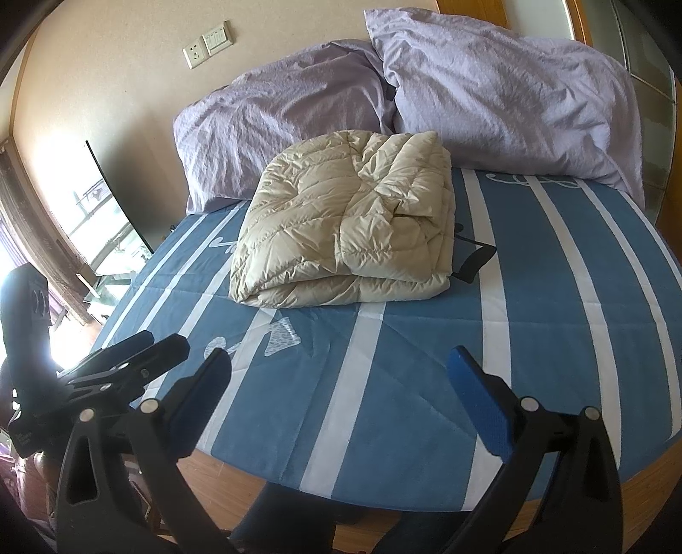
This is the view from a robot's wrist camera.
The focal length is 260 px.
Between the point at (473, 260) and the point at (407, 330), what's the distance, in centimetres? 12.6 centimeters
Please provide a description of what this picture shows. A folded cream-coloured quilted item rests on a bed with a blue and white striped cover, with two pale purple pillows behind it and black grippers visible in the foreground.
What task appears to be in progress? Folding a quilted item on a bed
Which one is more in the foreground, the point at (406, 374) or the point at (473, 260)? the point at (406, 374)
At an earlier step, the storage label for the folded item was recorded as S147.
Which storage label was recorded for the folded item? S147
